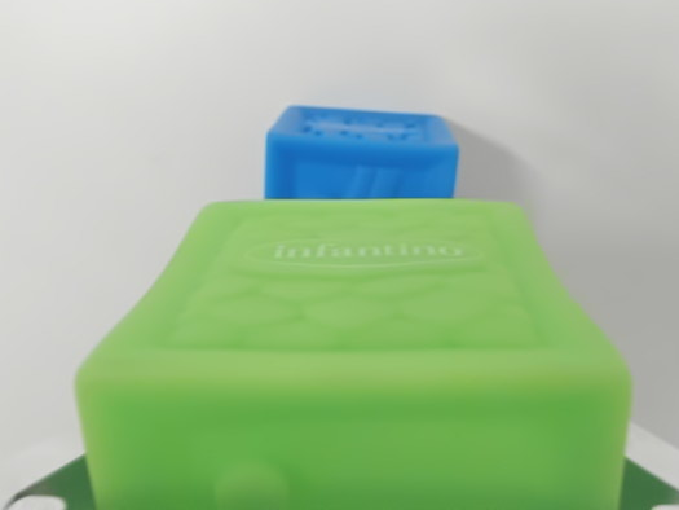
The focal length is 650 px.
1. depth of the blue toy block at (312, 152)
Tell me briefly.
The camera sees the blue toy block at (312, 152) at a depth of 0.179 meters.
